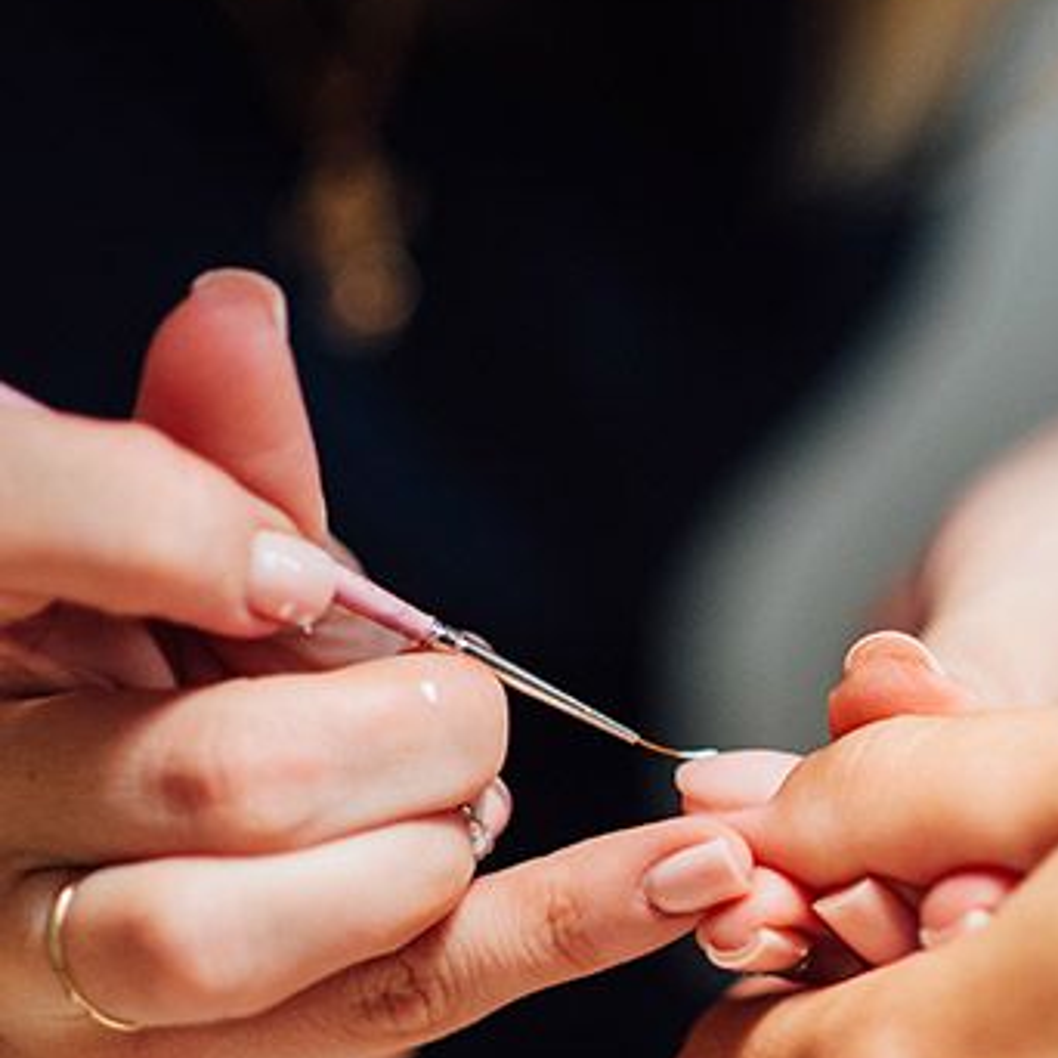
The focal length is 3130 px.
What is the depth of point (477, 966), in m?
0.410
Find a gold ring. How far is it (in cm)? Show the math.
Position in the image: (63, 963)
Edges: (54, 898), (109, 1031)
Apparent size = √((109 - 54)² + (1031 - 898)²) = 144 px
True size ≈ 1.8 cm
Distance = focal length · true size / apparent size = 3130 · 1.8 / 144 = 39.1 cm
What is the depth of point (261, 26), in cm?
55.2
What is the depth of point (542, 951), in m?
0.407
